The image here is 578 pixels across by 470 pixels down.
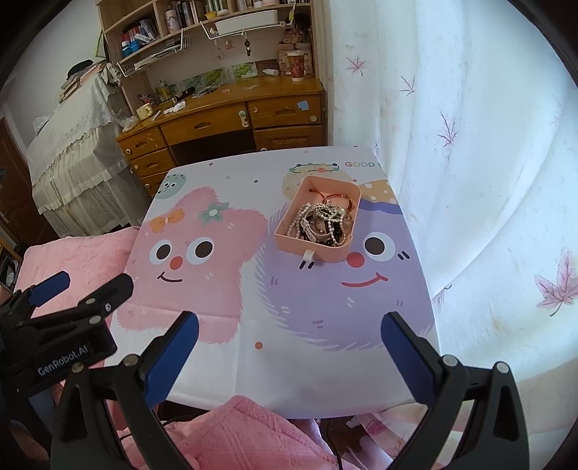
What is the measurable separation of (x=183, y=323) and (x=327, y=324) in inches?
11.15

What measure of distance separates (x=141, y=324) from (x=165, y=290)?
9.5 cm

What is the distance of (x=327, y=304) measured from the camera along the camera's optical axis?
1.173 feet

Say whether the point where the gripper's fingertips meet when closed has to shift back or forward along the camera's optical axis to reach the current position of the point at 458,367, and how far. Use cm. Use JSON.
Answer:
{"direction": "back", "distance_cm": 7.2}

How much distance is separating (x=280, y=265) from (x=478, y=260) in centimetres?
32.8

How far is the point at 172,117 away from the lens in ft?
2.803

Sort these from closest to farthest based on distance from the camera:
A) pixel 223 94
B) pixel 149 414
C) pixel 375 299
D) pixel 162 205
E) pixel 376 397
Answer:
pixel 149 414 < pixel 376 397 < pixel 375 299 < pixel 162 205 < pixel 223 94

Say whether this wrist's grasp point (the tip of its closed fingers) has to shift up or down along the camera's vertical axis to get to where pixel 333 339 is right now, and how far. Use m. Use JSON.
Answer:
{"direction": "down", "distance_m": 0.107}

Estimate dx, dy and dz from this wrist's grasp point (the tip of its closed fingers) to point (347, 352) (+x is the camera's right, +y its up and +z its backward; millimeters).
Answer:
(89, -126, -180)

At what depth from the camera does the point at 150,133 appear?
0.911 m

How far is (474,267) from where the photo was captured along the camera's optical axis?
213 mm

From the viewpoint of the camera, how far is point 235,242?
449 millimetres

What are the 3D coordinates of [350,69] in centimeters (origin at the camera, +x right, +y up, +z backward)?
(17.2, 50.6, -45.7)

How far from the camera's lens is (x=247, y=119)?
36.03 inches

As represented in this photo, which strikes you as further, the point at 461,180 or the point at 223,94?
the point at 223,94

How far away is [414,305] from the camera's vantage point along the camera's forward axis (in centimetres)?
33.5

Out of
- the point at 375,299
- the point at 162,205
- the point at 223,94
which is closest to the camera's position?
the point at 375,299

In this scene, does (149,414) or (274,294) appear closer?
(149,414)

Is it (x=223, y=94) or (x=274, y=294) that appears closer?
(x=274, y=294)

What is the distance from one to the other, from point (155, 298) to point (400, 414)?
500 millimetres

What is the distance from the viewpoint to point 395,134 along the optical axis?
1.371 feet

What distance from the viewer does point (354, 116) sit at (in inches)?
22.63

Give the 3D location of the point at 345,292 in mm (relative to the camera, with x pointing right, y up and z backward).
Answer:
(95, -75, -365)

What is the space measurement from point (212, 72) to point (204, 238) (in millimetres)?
1343

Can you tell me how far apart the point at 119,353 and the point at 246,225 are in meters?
0.412

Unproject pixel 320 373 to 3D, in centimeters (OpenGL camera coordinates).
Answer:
(4.7, -19.1, -29.7)

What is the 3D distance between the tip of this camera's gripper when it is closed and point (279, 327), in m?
0.236
